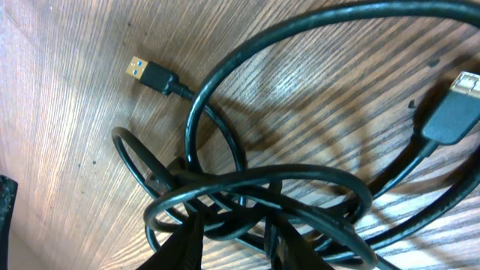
1. depth of the dark stain at pixel (433, 63)
Roughly 90 mm.
2. For alignment with the connector at pixel (448, 122), is a rightward move of the end effector required? Answer yes or no.
Yes.
3. Looking at the wrist feed, should the fingers be moved up or down to point at the dark stain at pixel (433, 63)?
Up.
4. Distance the end effector must still advance to draw level with the connector at pixel (448, 122)?
Roughly 11 mm.
5. gripper has to go left to reach the dark stain at pixel (433, 63)? Answer yes or no.
No.
